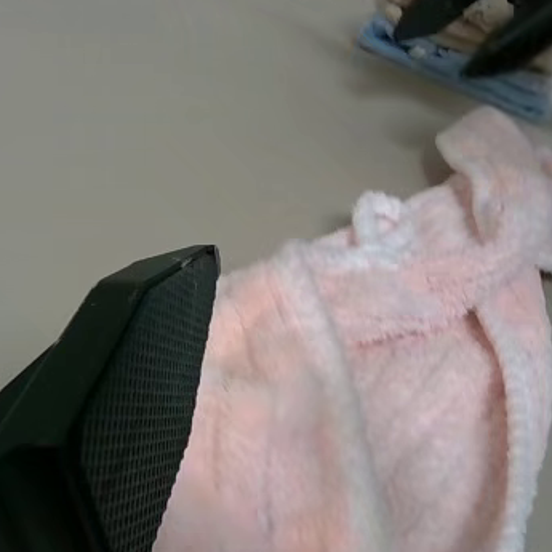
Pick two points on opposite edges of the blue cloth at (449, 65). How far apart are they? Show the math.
True size ≈ 16.3 cm
Opposite edges: (360, 33), (551, 103)
Size in pixels = √((551 − 360)² + (103 − 33)²) = 203 px
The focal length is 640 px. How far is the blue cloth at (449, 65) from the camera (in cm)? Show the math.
Distance = focal length × true size / size in pixels = 640 × 16.3 / 203 = 51.4 cm
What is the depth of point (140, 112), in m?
0.296
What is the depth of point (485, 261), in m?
0.262
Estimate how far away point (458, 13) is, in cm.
42.8
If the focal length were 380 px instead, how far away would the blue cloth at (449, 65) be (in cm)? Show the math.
Distance = focal length × true size / size in pixels = 380 × 16.3 / 203 = 30.5 cm
